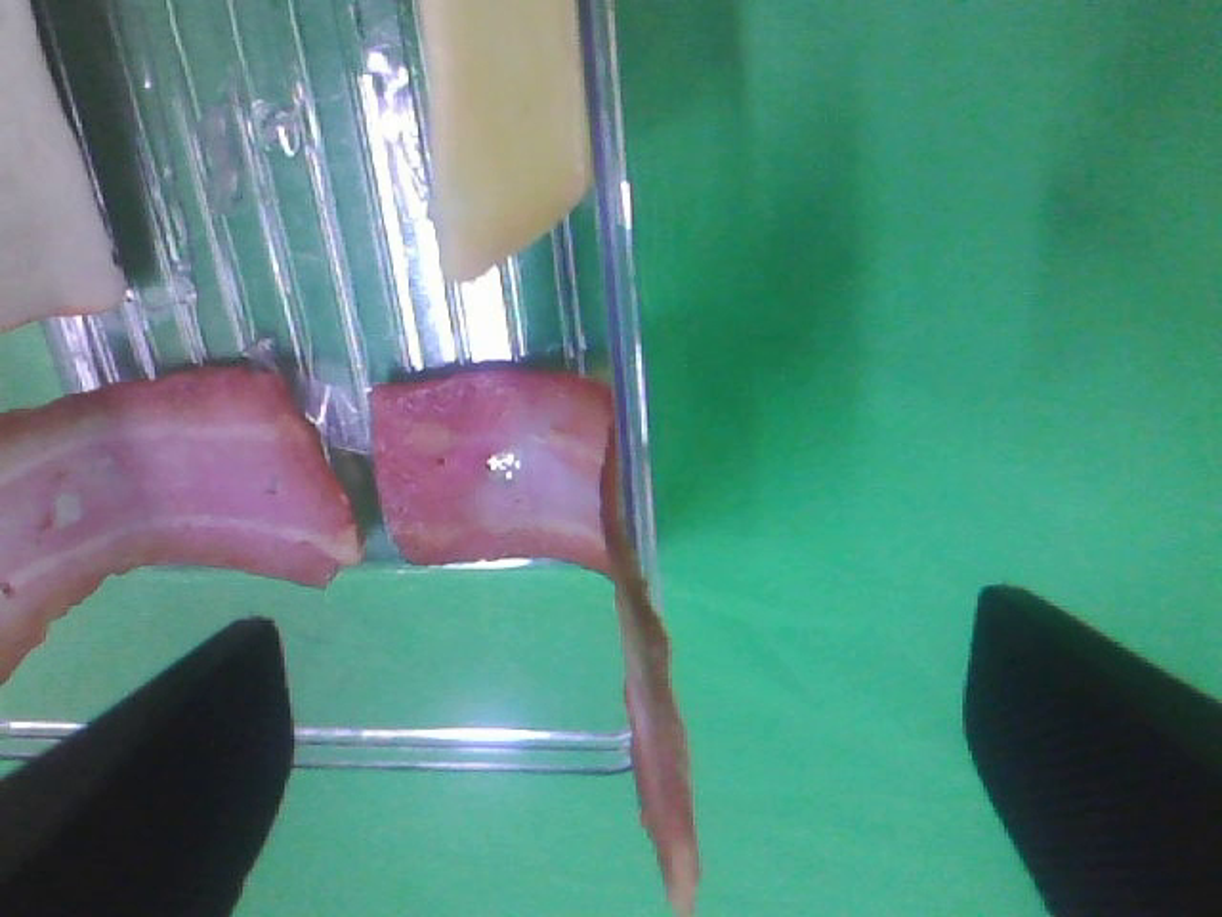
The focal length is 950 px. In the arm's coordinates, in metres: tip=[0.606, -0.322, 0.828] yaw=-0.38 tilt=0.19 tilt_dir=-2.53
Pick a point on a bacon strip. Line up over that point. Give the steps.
Bacon strip: pixel (197, 467)
Where the gripper would land: (612, 669)
Offset right in the picture ~ -0.092 m
Offset up in the picture ~ -0.022 m (as if seen from straight overhead; perspective puts the point's pixel above the landing spot)
Picture right, in the arm's axes = (cos(yaw), sin(yaw)) = (cos(-0.38), sin(-0.38)) = (0.929, -0.371)
Picture up, in the arm's axes = (-sin(yaw), cos(yaw)) = (0.371, 0.929)
Move = offset right * picture right + offset up * picture up = -0.092 * (0.929, -0.371) + (-0.022) * (0.371, 0.929) = (-0.094, 0.014) m
New position = tip + move = (0.606, -0.322) + (-0.094, 0.014) = (0.512, -0.308) m
Distance to move = sqrt((-0.094)**2 + 0.014**2) = 0.095 m
Lined up to begin with (within 0.02 m)? 0.095 >= 0.02, so no
